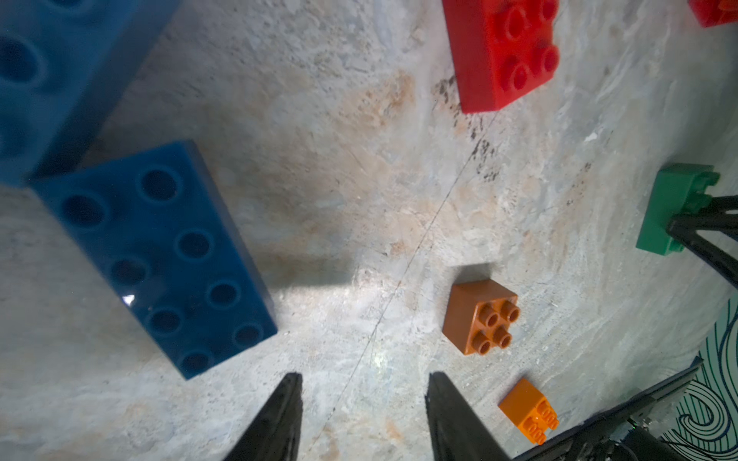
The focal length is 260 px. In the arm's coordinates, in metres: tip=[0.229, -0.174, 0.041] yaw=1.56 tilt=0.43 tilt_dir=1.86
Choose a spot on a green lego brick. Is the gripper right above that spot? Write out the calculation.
Green lego brick: pixel (667, 196)
Where the gripper would land: (336, 324)
Gap right in the image ≈ 0.271 m
Gap up in the image ≈ 0.037 m
Image right, in the arm's axes = (cos(yaw), sin(yaw)) = (cos(1.56), sin(1.56)) = (0.011, 1.000)
Image up, in the arm's axes = (-sin(yaw), cos(yaw)) = (-1.000, 0.011)
Move = gap right × image right + gap up × image up = 0.271 × (0.011, 1.000) + 0.037 × (-1.000, 0.011) = (-0.034, 0.271) m
Target = tip + move = (0.229, -0.174) + (-0.034, 0.271) = (0.195, 0.097) m
Length of the move = √((-0.034)² + 0.271²) = 0.273 m
Lined up (within 0.02 m)? 0.273 ≥ 0.02, so no
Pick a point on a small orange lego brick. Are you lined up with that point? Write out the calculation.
Small orange lego brick: pixel (526, 407)
Where the gripper would land: (336, 324)
Gap right in the image ≈ 0.147 m
Gap up in the image ≈ -0.109 m
Image right, in the arm's axes = (cos(yaw), sin(yaw)) = (cos(1.56), sin(1.56)) = (0.011, 1.000)
Image up, in the arm's axes = (-sin(yaw), cos(yaw)) = (-1.000, 0.011)
Move = gap right × image right + gap up × image up = 0.147 × (0.011, 1.000) + (-0.109) × (-1.000, 0.011) = (0.111, 0.146) m
Target = tip + move = (0.229, -0.174) + (0.111, 0.146) = (0.340, -0.028) m
Length of the move = √(0.111² + 0.146²) = 0.183 m
Lined up (within 0.02 m)? 0.183 ≥ 0.02, so no
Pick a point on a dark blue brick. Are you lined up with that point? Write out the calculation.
Dark blue brick: pixel (142, 212)
Where the gripper would land: (336, 324)
Gap right in the image ≈ -0.055 m
Gap up in the image ≈ 0.063 m
Image right, in the arm's axes = (cos(yaw), sin(yaw)) = (cos(1.56), sin(1.56)) = (0.011, 1.000)
Image up, in the arm's axes = (-sin(yaw), cos(yaw)) = (-1.000, 0.011)
Move = gap right × image right + gap up × image up = -0.055 × (0.011, 1.000) + 0.063 × (-1.000, 0.011) = (-0.064, -0.054) m
Target = tip + move = (0.229, -0.174) + (-0.064, -0.054) = (0.165, -0.228) m
Length of the move = √((-0.064)² + (-0.054)²) = 0.084 m
Lined up (within 0.02 m)? 0.084 ≥ 0.02, so no
